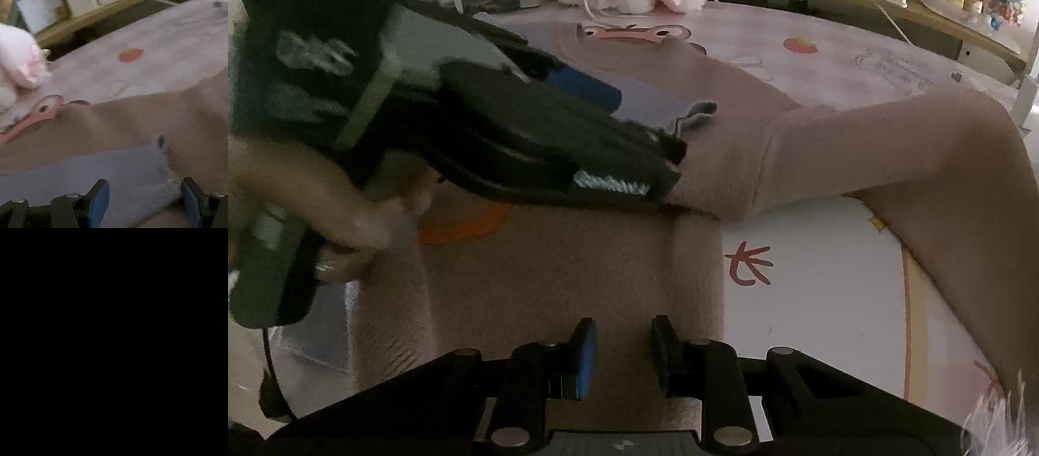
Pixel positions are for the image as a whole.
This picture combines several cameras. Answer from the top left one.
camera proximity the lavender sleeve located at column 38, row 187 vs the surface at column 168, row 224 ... The surface at column 168, row 224
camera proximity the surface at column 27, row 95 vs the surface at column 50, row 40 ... The surface at column 27, row 95
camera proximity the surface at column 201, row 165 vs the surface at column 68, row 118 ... The surface at column 201, row 165
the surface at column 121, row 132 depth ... 0.233 meters
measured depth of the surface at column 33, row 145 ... 0.268 meters
